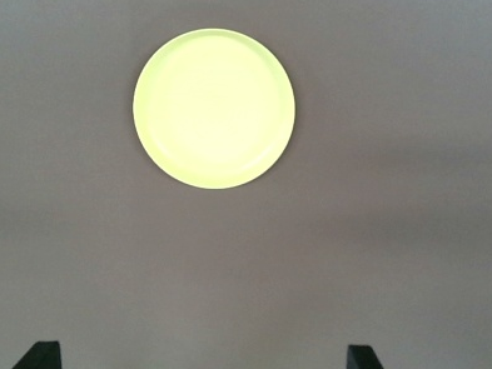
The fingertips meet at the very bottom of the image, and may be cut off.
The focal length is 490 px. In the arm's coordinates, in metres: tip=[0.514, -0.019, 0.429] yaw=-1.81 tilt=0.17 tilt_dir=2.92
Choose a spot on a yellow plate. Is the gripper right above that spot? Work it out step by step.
Yellow plate: pixel (214, 110)
Going straight down, the gripper lands at: (226, 129)
Gap right in the picture ≈ -0.014 m
Gap up in the picture ≈ 0.022 m
Picture right, in the arm's axes = (cos(yaw), sin(yaw)) = (cos(-1.81), sin(-1.81)) = (-0.237, -0.972)
Picture up, in the arm's axes = (-sin(yaw), cos(yaw)) = (0.972, -0.237)
Move = gap right * picture right + gap up * picture up = -0.014 * (-0.237, -0.972) + 0.022 * (0.972, -0.237) = (0.025, 0.008) m
Target = tip + move = (0.514, -0.019) + (0.025, 0.008) = (0.539, -0.011) m
Length of the move = sqrt(0.025^2 + 0.008^2) = 0.026 m
Lined up (within 0.02 m)? 0.026 >= 0.02, so no
